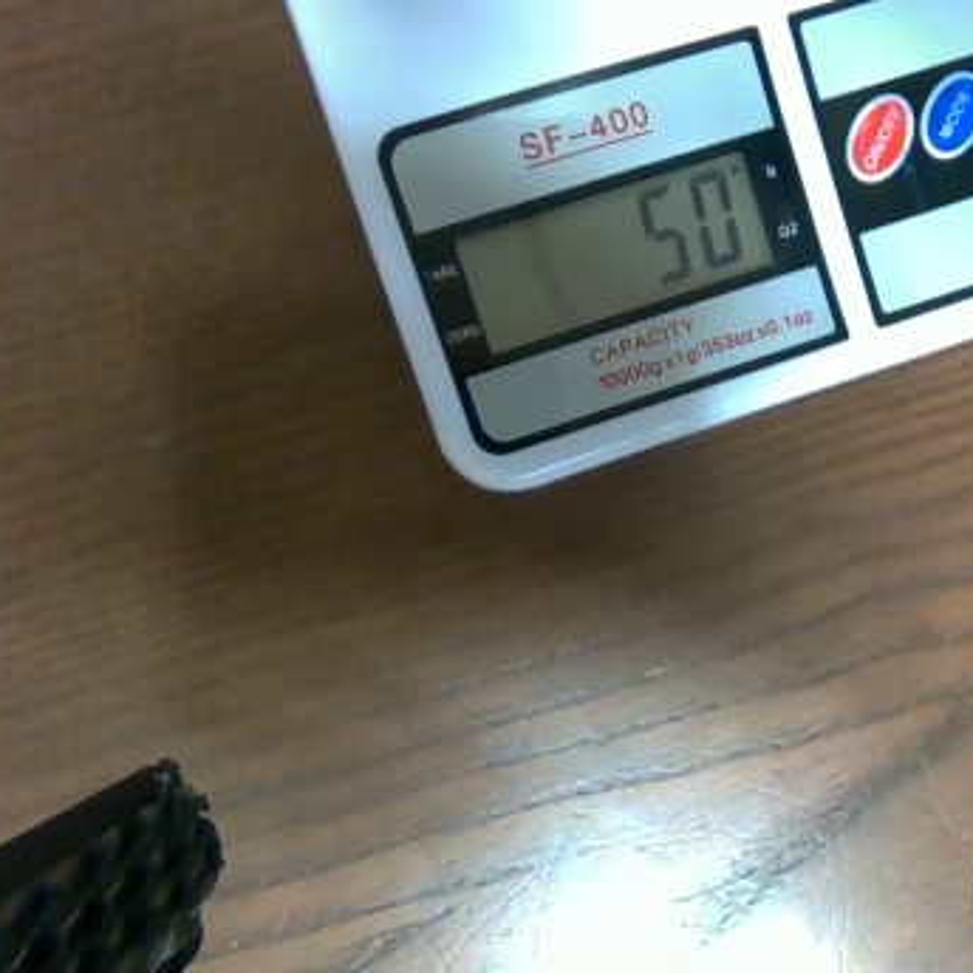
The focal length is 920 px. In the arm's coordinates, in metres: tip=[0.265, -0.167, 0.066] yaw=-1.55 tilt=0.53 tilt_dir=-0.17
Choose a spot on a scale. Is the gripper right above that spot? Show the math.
Scale: pixel (708, 202)
Going straight down, the gripper lands at: (555, 723)
Gap right in the picture ≈ 0.023 m
Gap up in the picture ≈ 0.090 m
Picture right, in the arm's axes = (cos(yaw), sin(yaw)) = (cos(-1.55), sin(-1.55)) = (0.021, -1.000)
Picture up, in the arm's axes = (-sin(yaw), cos(yaw)) = (1.000, 0.021)
Move = gap right × picture right + gap up × picture up = 0.023 × (0.021, -1.000) + 0.090 × (1.000, 0.021) = (0.090, -0.021) m
Target = tip + move = (0.265, -0.167) + (0.090, -0.021) = (0.355, -0.188) m
Length of the move = √(0.090² + (-0.021)²) = 0.092 m
Lined up (within 0.02 m)? 0.092 ≥ 0.02, so no
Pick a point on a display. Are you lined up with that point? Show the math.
Display: pixel (666, 236)
Going straight down, the gripper lands at: (555, 723)
Gap right in the picture ≈ 0.016 m
Gap up in the picture ≈ 0.083 m
Picture right, in the arm's axes = (cos(yaw), sin(yaw)) = (cos(-1.55), sin(-1.55)) = (0.021, -1.000)
Picture up, in the arm's axes = (-sin(yaw), cos(yaw)) = (1.000, 0.021)
Move = gap right × picture right + gap up × picture up = 0.016 × (0.021, -1.000) + 0.083 × (1.000, 0.021) = (0.083, -0.014) m
Target = tip + move = (0.265, -0.167) + (0.083, -0.014) = (0.348, -0.181) m
Length of the move = √(0.083² + (-0.014)²) = 0.084 m
Lined up (within 0.02 m)? 0.084 ≥ 0.02, so no
